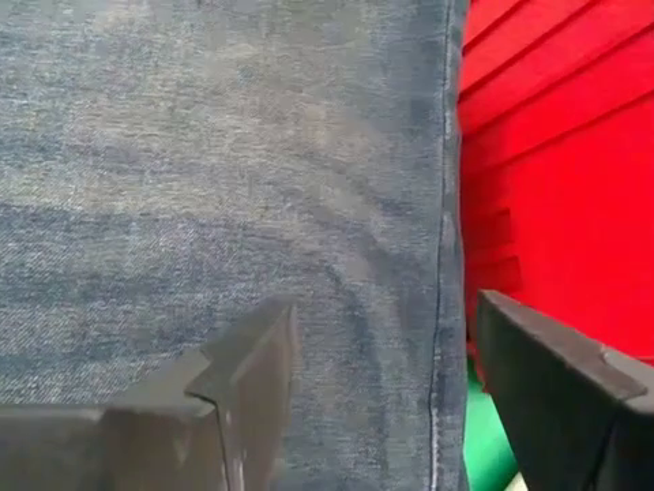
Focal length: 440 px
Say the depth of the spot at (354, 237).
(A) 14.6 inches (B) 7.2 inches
B
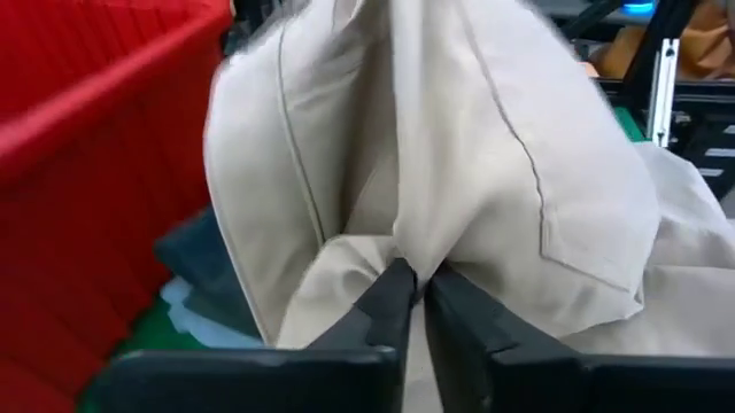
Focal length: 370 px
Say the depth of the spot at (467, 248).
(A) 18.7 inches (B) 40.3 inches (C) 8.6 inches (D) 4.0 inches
D
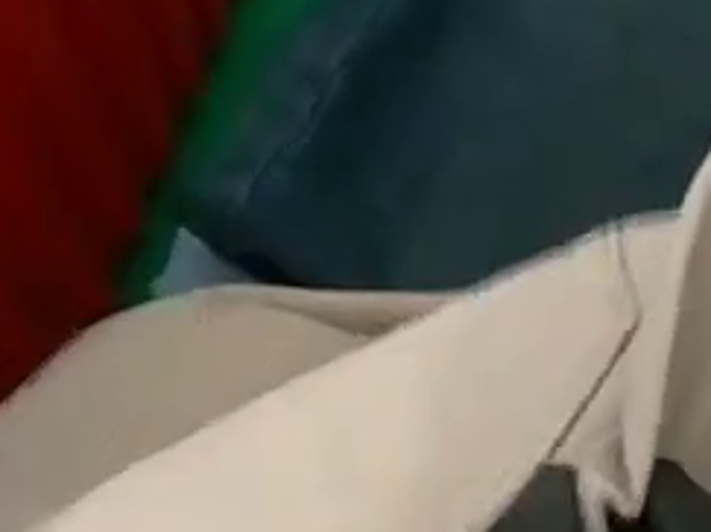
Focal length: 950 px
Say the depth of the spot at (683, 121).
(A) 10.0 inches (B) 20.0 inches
A
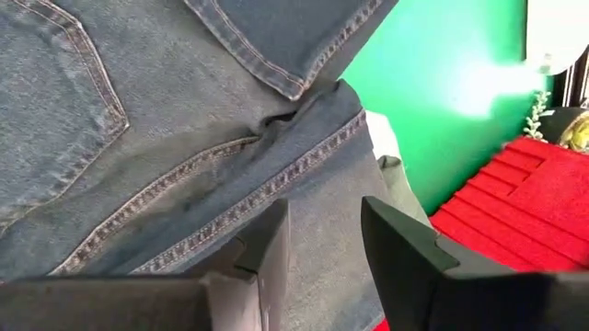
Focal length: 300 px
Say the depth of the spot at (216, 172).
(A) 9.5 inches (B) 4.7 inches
A
